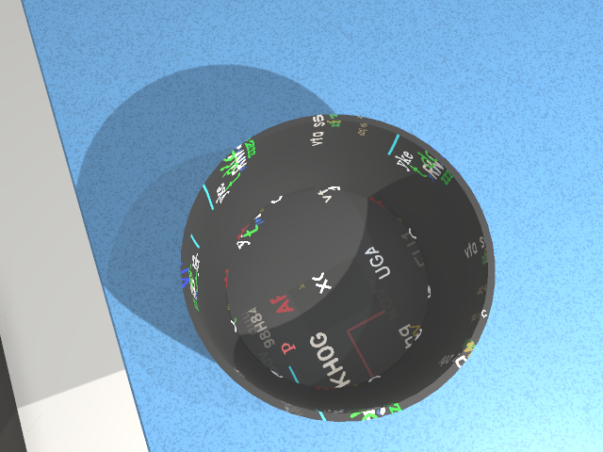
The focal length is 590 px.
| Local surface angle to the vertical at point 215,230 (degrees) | 12 |
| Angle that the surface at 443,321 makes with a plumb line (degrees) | 17 |
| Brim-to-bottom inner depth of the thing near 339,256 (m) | 0.089 |
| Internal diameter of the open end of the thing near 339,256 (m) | 0.190 |
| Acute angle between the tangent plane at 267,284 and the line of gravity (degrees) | 90 |
